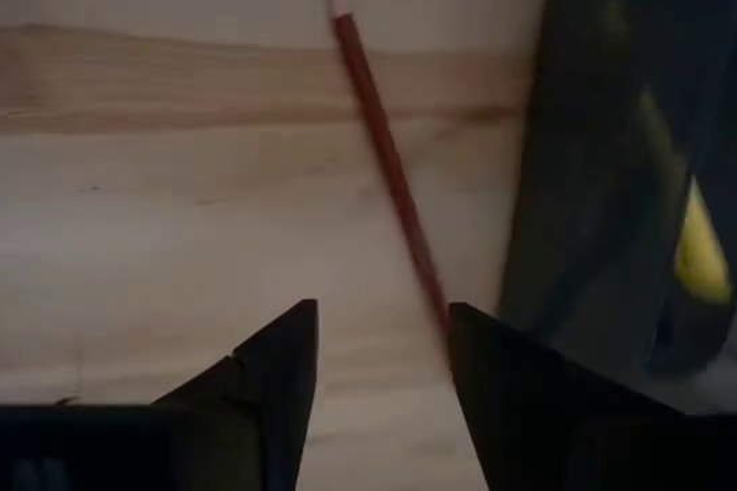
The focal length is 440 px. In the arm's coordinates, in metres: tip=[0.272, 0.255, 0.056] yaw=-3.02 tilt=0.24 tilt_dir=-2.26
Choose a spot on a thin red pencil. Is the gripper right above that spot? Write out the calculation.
Thin red pencil: pixel (354, 56)
Going straight down, the gripper lands at: (344, 266)
Offset right in the picture ≈ 0.003 m
Offset up in the picture ≈ 0.078 m
Picture right, in the arm's axes = (cos(yaw), sin(yaw)) = (cos(-3.02), sin(-3.02)) = (-0.993, -0.121)
Picture up, in the arm's axes = (-sin(yaw), cos(yaw)) = (0.121, -0.993)
Move = offset right × picture right + offset up × picture up = 0.003 × (-0.993, -0.121) + 0.078 × (0.121, -0.993) = (0.006, -0.078) m
Goal = tip + move = (0.272, 0.255) + (0.006, -0.078) = (0.278, 0.177) m
Distance to move = √(0.006² + (-0.078)²) = 0.078 m
Lined up (within 0.02 m)? 0.078 ≥ 0.02, so no
